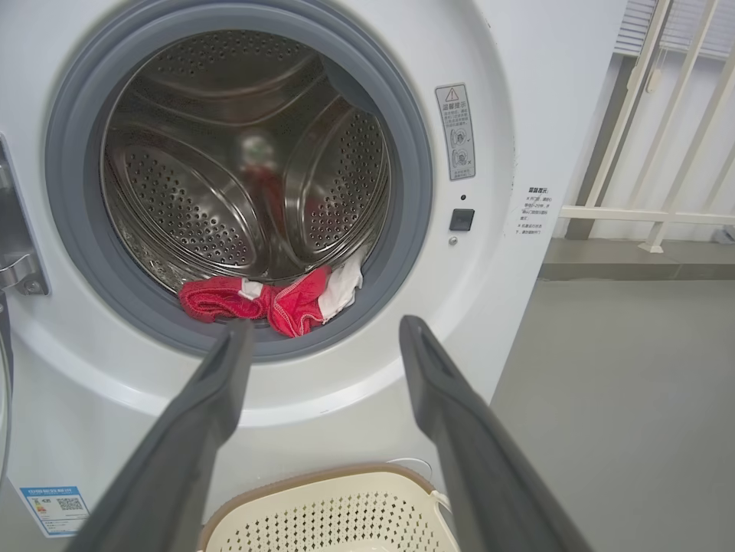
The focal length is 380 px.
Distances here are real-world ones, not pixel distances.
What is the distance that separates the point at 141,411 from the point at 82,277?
0.499 feet

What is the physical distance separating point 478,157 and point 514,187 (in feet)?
0.139

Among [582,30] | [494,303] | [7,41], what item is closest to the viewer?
[7,41]

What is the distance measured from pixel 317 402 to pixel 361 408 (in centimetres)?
5.1

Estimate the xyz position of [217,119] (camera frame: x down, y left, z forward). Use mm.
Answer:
(-242, 229, 540)

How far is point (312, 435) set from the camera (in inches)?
17.00

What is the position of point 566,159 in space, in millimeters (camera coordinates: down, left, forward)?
(-105, -179, 348)

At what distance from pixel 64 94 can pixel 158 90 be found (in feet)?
1.002

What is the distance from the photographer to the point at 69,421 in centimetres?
34.1

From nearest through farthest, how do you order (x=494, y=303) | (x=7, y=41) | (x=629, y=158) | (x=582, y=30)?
1. (x=7, y=41)
2. (x=582, y=30)
3. (x=494, y=303)
4. (x=629, y=158)

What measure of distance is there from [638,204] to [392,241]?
1505 mm

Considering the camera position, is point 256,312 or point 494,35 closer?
point 494,35

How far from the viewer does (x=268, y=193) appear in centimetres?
62.9

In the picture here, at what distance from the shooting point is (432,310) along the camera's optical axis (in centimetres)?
40.8

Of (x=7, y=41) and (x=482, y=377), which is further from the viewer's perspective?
(x=482, y=377)

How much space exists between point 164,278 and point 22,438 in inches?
8.62

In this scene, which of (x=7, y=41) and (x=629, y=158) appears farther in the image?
(x=629, y=158)

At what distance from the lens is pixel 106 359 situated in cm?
33.6

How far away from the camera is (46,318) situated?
0.990 ft

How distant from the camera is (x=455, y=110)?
31.2 cm

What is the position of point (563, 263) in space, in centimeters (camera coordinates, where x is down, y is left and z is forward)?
(-4.3, -65.0, 130.2)

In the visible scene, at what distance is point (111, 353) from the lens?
1.099 ft

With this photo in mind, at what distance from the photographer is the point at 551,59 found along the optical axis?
0.302 m
